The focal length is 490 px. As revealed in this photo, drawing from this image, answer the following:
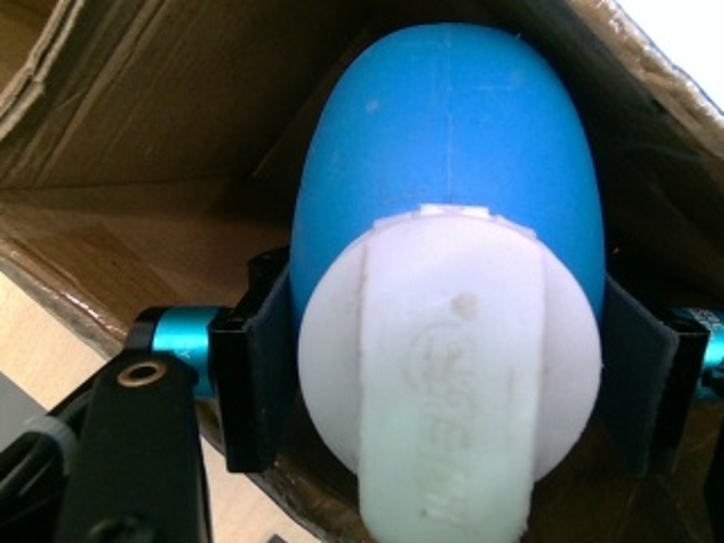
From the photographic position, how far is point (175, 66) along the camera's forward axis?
122 mm

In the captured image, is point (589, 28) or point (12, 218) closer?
point (589, 28)

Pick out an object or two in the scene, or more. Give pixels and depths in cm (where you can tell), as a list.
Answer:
- blue egg-shaped bottle (449, 170)
- white round cap (449, 365): 5.8 cm

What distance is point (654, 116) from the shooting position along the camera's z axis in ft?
0.255

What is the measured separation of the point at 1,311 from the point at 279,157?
0.664 ft

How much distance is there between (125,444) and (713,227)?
0.108m

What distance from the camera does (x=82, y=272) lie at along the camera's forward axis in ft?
0.334

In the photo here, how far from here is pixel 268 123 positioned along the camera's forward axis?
214mm

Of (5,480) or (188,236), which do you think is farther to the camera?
(188,236)

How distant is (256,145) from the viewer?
0.221 m

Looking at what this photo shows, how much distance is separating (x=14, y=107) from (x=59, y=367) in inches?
10.43

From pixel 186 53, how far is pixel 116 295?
0.202ft

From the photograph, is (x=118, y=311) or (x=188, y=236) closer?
(x=118, y=311)

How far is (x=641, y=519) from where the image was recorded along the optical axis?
0.368ft

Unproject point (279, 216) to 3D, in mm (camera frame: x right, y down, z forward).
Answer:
(-37, -25, 225)

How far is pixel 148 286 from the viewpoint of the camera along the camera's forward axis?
0.114 meters

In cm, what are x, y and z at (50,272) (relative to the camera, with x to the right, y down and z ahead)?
(-5.8, 0.0, 9.5)

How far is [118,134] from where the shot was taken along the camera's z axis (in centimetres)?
12.2
